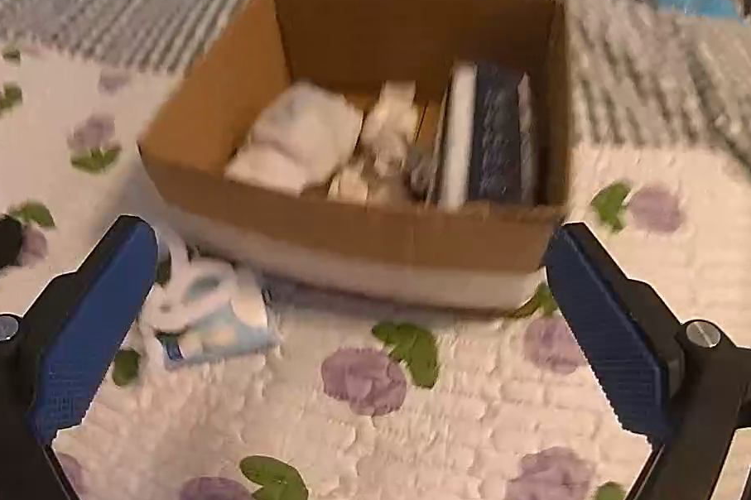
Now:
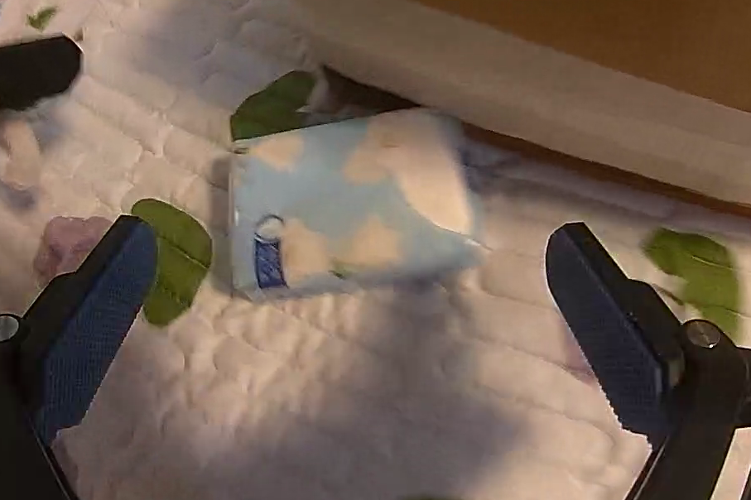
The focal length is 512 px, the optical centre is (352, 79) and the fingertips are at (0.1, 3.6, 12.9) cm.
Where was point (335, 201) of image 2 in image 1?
[202, 316]
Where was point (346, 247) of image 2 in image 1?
[209, 338]
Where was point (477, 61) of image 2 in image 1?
[257, 246]
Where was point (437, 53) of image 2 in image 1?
[244, 243]
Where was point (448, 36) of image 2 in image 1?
[247, 238]
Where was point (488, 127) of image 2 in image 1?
[279, 275]
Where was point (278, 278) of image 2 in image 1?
[178, 354]
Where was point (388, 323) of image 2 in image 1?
[237, 375]
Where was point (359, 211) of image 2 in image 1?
[214, 320]
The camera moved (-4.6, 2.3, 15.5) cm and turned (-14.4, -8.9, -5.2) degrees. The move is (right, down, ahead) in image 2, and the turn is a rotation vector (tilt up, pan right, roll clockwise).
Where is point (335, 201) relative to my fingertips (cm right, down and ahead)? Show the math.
Match in image 1: (202, 316)
Lens distortion: too large to triangulate
Depth ≈ 14.3 cm
Right of the camera = (x - centre x) × depth / focal length = (335 - 352) × 14.3 / 512 = -0.5 cm
Down from the camera = (y - centre y) × depth / focal length = (201 - 79) × 14.3 / 512 = 3.4 cm
From the fingertips = (right, down, depth) - fingertips = (-0.5, 3.4, 14.3) - (0.1, 3.6, 12.9) = (-0.6, -0.2, 1.4) cm
Between the fingers? maybe
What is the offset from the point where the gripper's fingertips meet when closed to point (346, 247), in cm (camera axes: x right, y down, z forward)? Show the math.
Match in image 1: (209, 338)
Lens distortion: too large to triangulate
Depth ≈ 13.7 cm
Right of the camera ≈ -0.2 cm
Down from the camera ≈ 4.7 cm
From the fingertips = (right, down, depth) - fingertips = (-0.2, 4.7, 13.7) - (0.1, 3.6, 12.9) = (-0.3, 1.1, 0.8) cm
Between the fingers? maybe
